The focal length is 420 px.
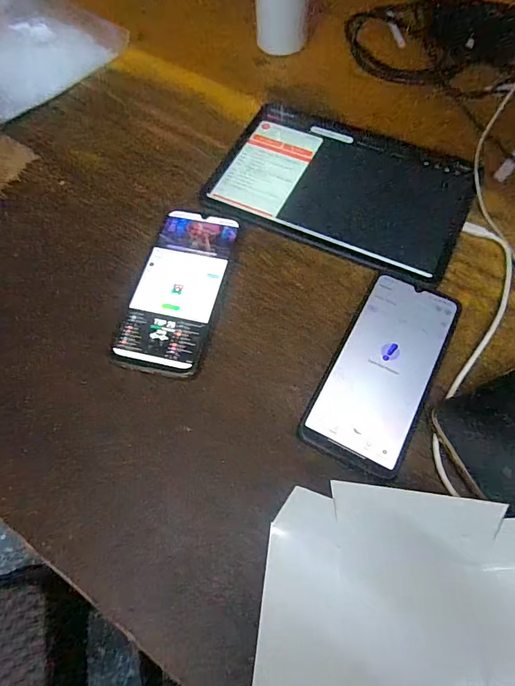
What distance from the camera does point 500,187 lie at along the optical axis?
0.426 meters

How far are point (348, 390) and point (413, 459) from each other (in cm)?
6.8

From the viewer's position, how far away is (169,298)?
0.373 m

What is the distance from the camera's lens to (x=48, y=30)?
20.75 inches

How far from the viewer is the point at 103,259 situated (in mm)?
415

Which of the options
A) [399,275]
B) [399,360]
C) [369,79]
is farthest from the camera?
[369,79]

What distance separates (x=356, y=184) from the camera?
1.409 ft

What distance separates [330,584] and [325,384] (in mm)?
139

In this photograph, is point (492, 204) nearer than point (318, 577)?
No

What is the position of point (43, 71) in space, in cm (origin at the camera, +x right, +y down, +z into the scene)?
(-25.8, -32.7, 50.5)

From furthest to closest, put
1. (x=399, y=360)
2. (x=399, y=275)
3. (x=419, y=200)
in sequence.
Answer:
(x=419, y=200) > (x=399, y=275) > (x=399, y=360)

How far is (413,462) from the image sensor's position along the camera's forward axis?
1.013ft

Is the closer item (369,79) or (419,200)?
(419,200)

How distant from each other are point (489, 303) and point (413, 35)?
38.4 cm

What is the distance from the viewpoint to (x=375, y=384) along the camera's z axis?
13.06 inches

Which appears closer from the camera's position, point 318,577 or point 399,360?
point 318,577

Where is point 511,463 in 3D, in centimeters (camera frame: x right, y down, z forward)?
(18.3, 8.6, 30.1)

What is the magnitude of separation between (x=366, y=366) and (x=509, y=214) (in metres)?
0.227

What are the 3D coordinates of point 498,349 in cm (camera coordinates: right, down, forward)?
(20.0, 0.5, 34.8)

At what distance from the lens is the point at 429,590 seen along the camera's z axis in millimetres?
262

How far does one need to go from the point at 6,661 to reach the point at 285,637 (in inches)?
18.48

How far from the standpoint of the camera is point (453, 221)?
1.316ft

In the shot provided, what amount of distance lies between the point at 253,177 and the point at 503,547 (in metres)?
0.381
